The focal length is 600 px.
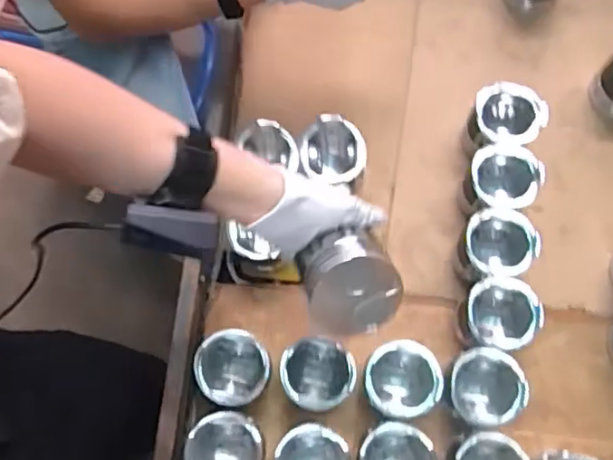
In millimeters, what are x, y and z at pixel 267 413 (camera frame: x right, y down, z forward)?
(-48, 224, 732)

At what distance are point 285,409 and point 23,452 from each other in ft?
1.069

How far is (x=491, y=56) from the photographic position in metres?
0.861

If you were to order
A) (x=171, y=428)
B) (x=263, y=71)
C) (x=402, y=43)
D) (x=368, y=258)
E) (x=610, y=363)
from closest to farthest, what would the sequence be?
(x=368, y=258) < (x=171, y=428) < (x=610, y=363) < (x=402, y=43) < (x=263, y=71)

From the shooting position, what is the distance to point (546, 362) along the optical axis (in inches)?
28.71

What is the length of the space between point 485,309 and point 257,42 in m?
0.518

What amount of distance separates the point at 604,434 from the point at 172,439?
50.1cm

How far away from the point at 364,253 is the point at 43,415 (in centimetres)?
31.8

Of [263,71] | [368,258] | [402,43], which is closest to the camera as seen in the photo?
[368,258]

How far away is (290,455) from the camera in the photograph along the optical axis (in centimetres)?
70.0

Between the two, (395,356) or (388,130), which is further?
(388,130)

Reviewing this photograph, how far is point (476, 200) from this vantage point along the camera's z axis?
2.410 feet

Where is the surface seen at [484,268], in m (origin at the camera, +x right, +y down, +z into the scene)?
(0.207, 0.045, 0.698)

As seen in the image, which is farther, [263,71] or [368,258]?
[263,71]

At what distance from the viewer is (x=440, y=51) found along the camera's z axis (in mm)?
859

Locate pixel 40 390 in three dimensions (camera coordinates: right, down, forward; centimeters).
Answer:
(-24.4, 14.8, 54.9)

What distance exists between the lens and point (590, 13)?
0.875 meters

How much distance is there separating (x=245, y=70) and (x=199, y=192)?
21.63 inches

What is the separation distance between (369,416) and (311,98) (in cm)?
50.3

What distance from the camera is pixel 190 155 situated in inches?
17.99

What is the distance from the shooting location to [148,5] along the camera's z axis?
65.9 centimetres

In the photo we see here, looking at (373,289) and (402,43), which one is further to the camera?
(402,43)

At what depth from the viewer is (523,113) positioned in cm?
76.8
